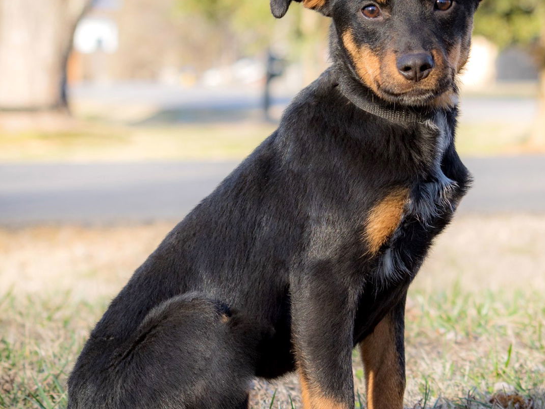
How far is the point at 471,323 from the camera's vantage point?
468 centimetres

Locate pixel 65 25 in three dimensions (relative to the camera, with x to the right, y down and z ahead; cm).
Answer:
(-440, -381, 1806)

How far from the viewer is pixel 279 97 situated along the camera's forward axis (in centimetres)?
3368

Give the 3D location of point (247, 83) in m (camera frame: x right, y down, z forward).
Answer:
(-1.62, -7.93, 55.16)

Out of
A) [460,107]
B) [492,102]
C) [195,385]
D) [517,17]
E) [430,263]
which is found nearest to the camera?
[195,385]

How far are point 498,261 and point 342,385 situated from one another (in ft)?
14.1

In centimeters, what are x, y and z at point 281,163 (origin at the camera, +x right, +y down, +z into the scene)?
(3, -15, 302)

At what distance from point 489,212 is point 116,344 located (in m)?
6.97

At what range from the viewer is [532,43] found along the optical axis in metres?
16.6

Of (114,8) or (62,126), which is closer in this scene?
(62,126)

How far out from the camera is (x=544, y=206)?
9.59 meters

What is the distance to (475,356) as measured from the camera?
420 cm

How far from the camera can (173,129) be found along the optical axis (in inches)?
824

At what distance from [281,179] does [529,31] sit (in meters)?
13.6

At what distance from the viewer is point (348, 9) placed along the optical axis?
10.4 feet

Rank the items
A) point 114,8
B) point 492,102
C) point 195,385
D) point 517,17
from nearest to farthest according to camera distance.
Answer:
1. point 195,385
2. point 517,17
3. point 492,102
4. point 114,8

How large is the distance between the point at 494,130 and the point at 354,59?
54.8 feet

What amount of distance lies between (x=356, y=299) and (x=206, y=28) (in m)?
65.1

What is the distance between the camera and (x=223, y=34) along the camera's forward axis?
73995 millimetres

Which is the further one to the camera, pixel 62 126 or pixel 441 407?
pixel 62 126

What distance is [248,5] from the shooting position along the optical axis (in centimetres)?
1551

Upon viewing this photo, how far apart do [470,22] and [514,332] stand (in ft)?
6.34

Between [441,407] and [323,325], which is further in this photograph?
[441,407]
